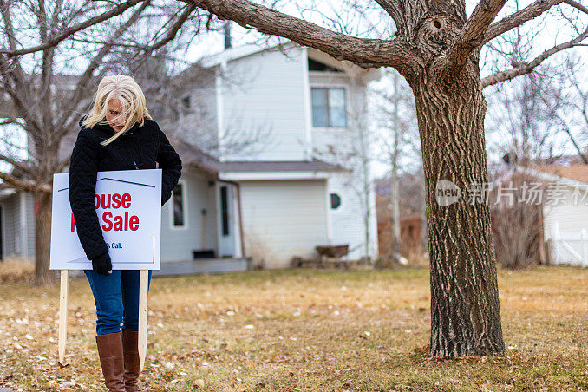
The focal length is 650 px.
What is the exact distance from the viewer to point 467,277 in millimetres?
5349

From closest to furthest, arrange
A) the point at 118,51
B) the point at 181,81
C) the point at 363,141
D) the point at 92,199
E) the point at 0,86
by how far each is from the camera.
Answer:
the point at 92,199 < the point at 118,51 < the point at 0,86 < the point at 181,81 < the point at 363,141

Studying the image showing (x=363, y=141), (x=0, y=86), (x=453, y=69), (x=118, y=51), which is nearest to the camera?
(x=453, y=69)

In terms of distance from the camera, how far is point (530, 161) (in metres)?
18.3

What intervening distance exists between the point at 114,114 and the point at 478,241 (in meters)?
3.10

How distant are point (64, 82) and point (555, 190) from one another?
1394 cm

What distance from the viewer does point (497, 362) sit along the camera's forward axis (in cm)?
516

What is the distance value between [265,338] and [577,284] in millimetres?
7720

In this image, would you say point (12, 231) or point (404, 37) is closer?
point (404, 37)

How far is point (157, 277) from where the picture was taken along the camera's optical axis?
18483mm

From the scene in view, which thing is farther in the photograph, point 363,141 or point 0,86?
point 363,141

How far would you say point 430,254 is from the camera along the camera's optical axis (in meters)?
5.60

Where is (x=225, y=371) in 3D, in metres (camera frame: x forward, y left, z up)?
(5.70, 0.61, -1.54)

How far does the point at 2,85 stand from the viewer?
10.8 meters

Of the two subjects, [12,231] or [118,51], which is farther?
[12,231]

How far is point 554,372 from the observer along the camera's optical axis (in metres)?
4.85

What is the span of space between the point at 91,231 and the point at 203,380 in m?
1.92

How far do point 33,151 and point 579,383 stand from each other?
44.7 ft

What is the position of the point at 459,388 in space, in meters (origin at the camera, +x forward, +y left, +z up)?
(4.52, -1.14, -1.34)

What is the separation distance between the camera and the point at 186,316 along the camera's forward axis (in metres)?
9.98

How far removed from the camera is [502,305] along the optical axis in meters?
9.54

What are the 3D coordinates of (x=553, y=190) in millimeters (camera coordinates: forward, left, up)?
(19188, -7620, 166)

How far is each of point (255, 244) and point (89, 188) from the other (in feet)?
55.3
